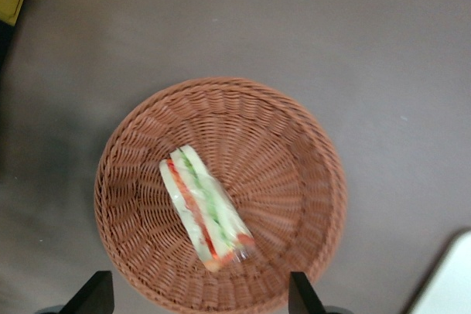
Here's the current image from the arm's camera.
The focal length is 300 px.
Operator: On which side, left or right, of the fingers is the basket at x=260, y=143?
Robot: Relative to the gripper, the basket at x=260, y=143 is on the right.
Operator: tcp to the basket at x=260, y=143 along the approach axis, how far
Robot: In the gripper's forward direction, the gap from the tips to the basket at x=260, y=143 measures 8.8 inches.
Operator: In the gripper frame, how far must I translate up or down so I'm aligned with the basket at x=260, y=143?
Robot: Relative to where the jaws point in the wrist view, the basket at x=260, y=143 is 2.4 inches up.
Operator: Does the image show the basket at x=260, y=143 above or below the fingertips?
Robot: The basket at x=260, y=143 appears above the fingertips in the image.
